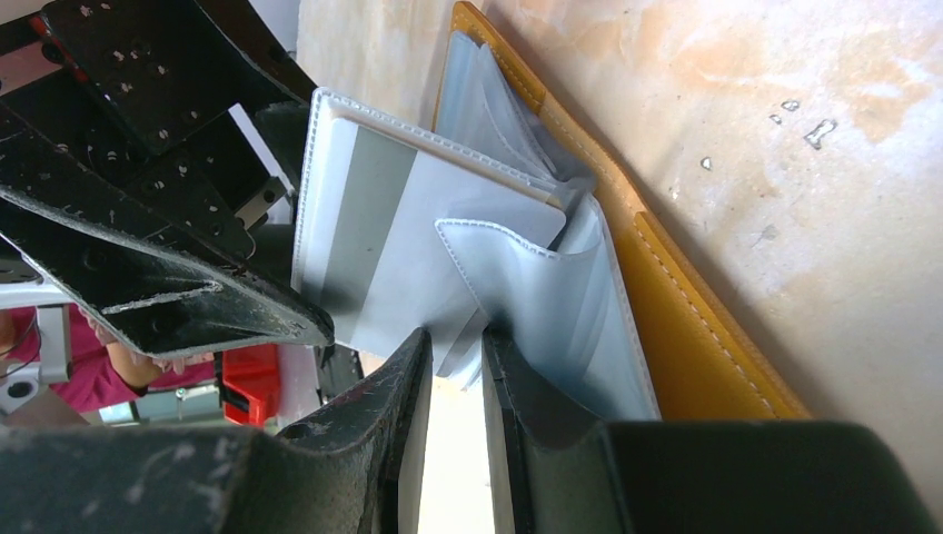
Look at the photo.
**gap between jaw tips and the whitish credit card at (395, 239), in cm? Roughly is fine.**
4 cm

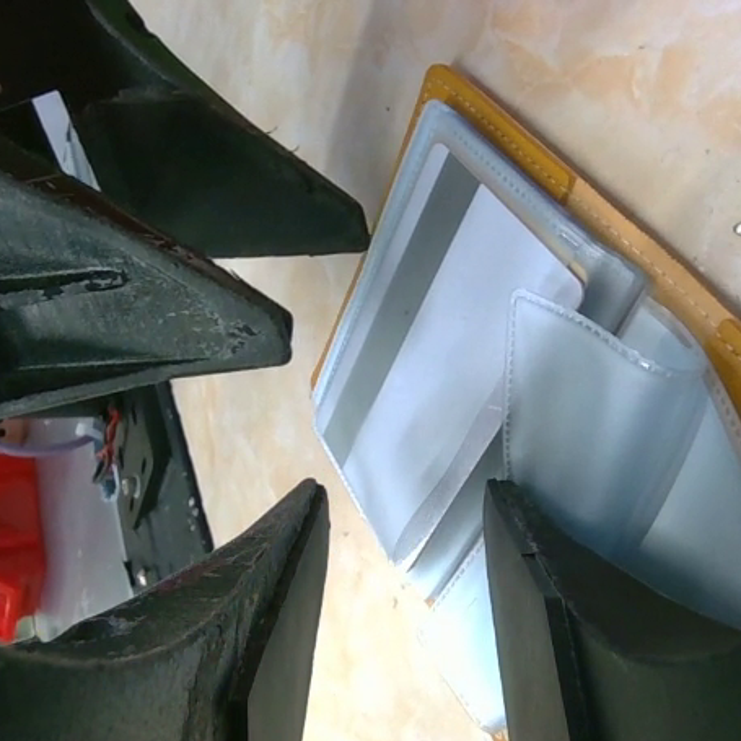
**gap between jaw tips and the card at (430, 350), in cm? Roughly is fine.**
3 cm

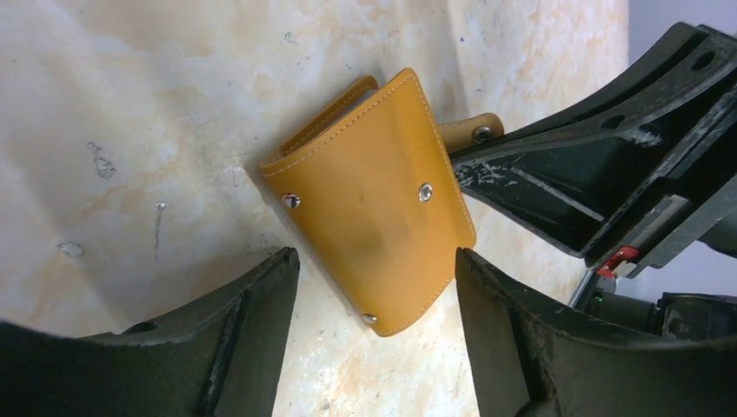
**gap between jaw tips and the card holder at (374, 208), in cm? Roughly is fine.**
2 cm

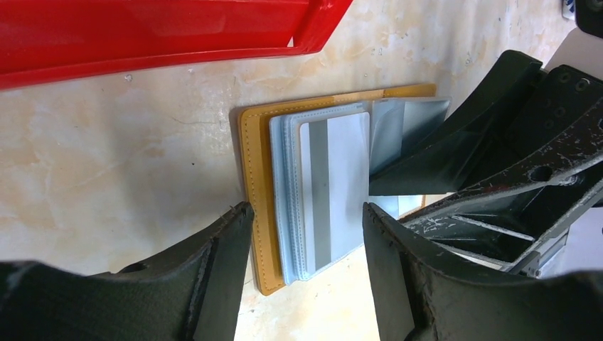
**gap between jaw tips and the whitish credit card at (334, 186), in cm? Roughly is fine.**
3 cm

